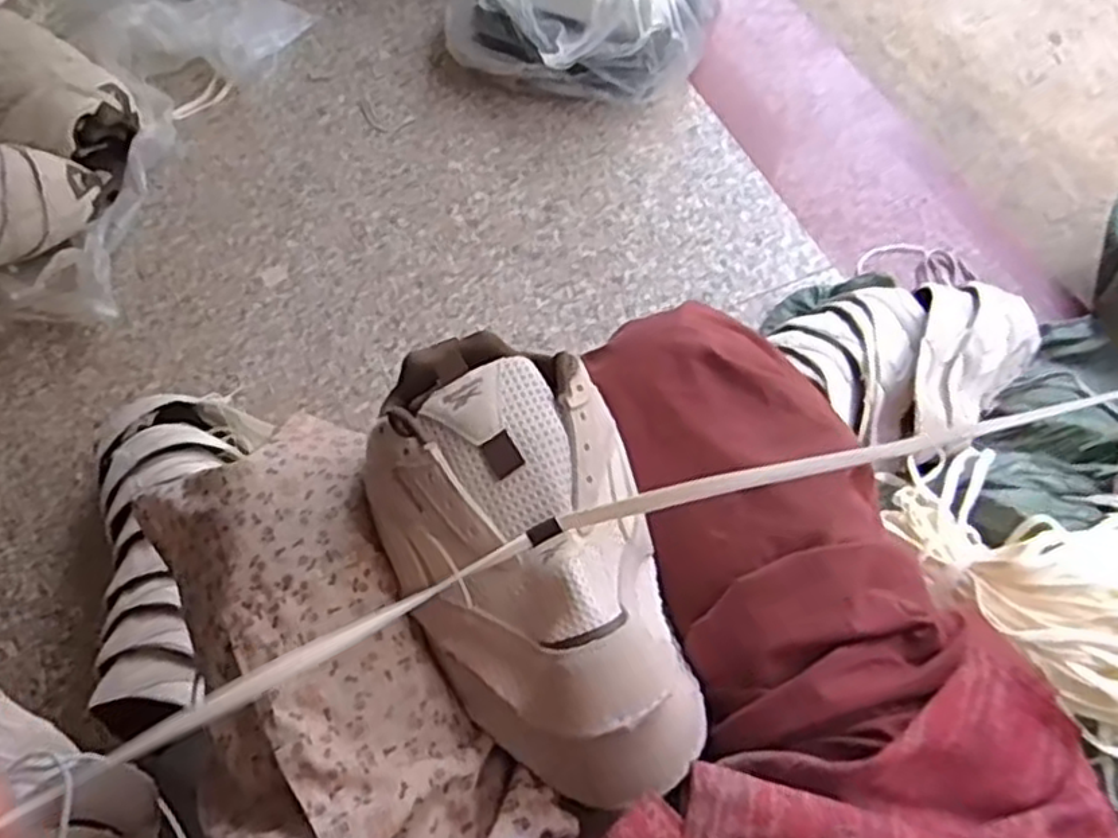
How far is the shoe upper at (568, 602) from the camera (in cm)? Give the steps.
Edges: (454, 337), (598, 809)
Real size ~ 24.2 cm
Size in the image = sqrt((598 - 454)**2 + (809 - 337)**2) = 493 px
Focal length ~ 830 px
Depth = focal length * real size / size in the image = 830 * 24.2 / 493 = 40.7 cm
